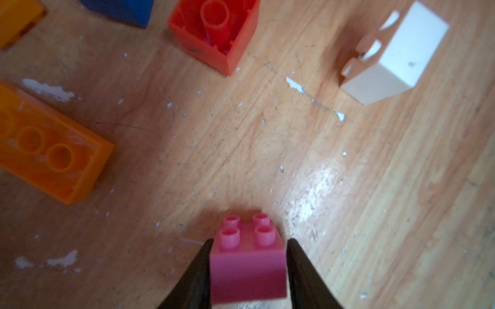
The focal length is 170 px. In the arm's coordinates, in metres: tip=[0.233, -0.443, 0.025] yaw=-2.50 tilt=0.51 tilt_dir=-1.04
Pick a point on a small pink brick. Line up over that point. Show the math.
Small pink brick: pixel (247, 269)
Going straight down, the gripper lands at: (250, 247)
Error right in the picture ≈ -0.002 m
Error up in the picture ≈ 0.002 m
Picture right, in the arm's axes = (cos(yaw), sin(yaw)) = (cos(-2.50), sin(-2.50)) = (-0.801, -0.598)
Picture up, in the arm's axes = (-sin(yaw), cos(yaw)) = (0.598, -0.801)
Move = error right × picture right + error up × picture up = -0.002 × (-0.801, -0.598) + 0.002 × (0.598, -0.801) = (0.003, 0.000) m
New position = tip + move = (0.233, -0.443) + (0.003, 0.000) = (0.236, -0.443) m
Length of the move = √(0.003² + 0.000²) = 0.003 m
Lined up before moving (within 0.02 m)? 0.003 < 0.02, so yes
